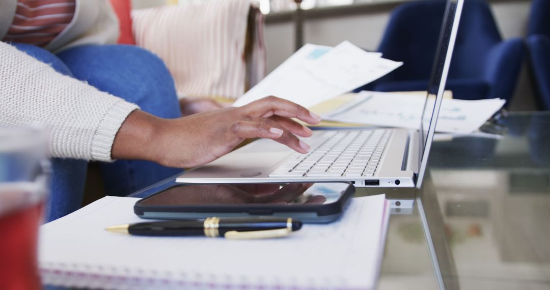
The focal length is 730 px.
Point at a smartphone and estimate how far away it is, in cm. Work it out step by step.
Location: (249, 200)
Edge pixels: (135, 204), (350, 199)
Size in pixels = √((350 - 135)² + (204 - 199)²) = 215 px
True size ≈ 14.9 cm
Distance from the camera = focal length · true size / size in pixels = 730 · 14.9 / 215 = 50.6 cm
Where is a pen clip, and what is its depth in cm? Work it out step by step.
Location: (261, 233)
Edge pixels: (224, 237), (291, 229)
Size in pixels = √((291 - 224)² + (237 - 229)²) = 67 px
True size ≈ 4.1 cm
Distance from the camera = focal length · true size / size in pixels = 730 · 4.1 / 67 = 44.7 cm
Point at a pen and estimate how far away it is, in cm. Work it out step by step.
Location: (214, 228)
Edge pixels: (105, 228), (300, 227)
Size in pixels = √((300 - 105)² + (228 - 227)²) = 195 px
True size ≈ 12.0 cm
Distance from the camera = focal length · true size / size in pixels = 730 · 12.0 / 195 = 44.9 cm
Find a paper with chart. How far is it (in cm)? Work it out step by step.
Location: (413, 111)
Edge pixels: (324, 114), (497, 111)
Size in pixels = √((497 - 324)² + (114 - 111)²) = 173 px
True size ≈ 27.4 cm
Distance from the camera = focal length · true size / size in pixels = 730 · 27.4 / 173 = 115.6 cm
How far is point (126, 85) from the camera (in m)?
0.941
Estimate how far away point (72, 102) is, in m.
0.663
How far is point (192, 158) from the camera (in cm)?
67.8
